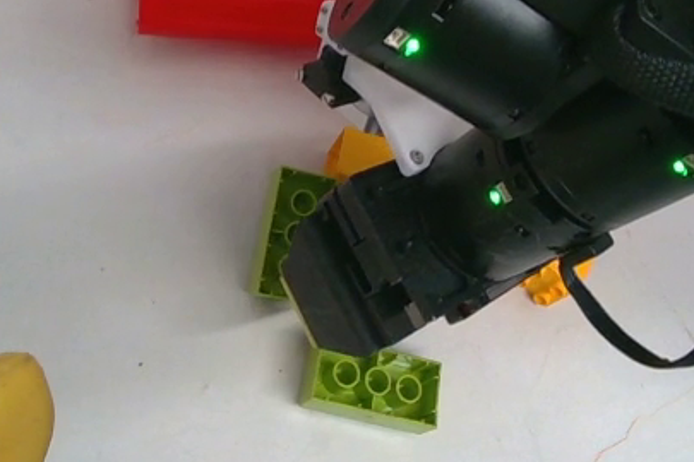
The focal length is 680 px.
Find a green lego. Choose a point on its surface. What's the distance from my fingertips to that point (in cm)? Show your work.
Where the fingertips would meet: at (383, 386), depth ≈ 9.4 cm
Green lego: at (389, 389), depth ≈ 31.9 cm
Forward = object depth − fingertip depth = 31.9 − 9.4 = 22.5 cm
Right of the fingertips ≈ 0.7 cm
Down from the fingertips ≈ 8.5 cm
Distance = √(forward² + right² + down²) = √(22.5² + 0.7² + 8.5²) = 24.1 cm
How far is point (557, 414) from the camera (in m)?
0.369
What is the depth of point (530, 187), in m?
0.209
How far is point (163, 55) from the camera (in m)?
0.388
